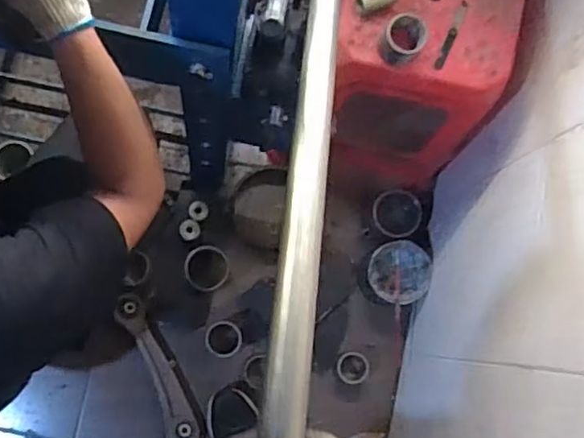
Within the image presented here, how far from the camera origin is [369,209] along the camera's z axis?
49.44 inches

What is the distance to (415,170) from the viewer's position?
4.254 feet

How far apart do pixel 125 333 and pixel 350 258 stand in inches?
18.49

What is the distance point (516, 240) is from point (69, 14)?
65.4 centimetres

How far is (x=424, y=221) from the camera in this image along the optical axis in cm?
132.6

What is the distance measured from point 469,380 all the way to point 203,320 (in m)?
0.529

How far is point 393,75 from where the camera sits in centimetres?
93.6

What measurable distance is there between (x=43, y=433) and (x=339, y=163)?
79.4 centimetres

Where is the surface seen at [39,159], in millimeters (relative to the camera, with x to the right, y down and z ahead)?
(-458, -104, 1106)

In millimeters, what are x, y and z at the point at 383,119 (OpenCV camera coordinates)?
(172, -188, 1278)

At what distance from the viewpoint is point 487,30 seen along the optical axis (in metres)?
0.954

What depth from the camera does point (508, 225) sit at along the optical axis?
0.954 meters

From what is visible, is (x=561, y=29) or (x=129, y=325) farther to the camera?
(x=129, y=325)

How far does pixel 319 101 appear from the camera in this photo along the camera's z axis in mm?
569

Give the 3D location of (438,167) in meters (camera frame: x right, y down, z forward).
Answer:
(0.288, -0.097, 1.310)

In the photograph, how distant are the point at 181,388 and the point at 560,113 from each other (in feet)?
2.617

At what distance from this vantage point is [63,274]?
0.609 metres

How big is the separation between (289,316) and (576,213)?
484 mm

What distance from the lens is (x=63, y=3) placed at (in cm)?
59.8

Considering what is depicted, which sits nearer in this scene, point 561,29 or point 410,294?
point 561,29
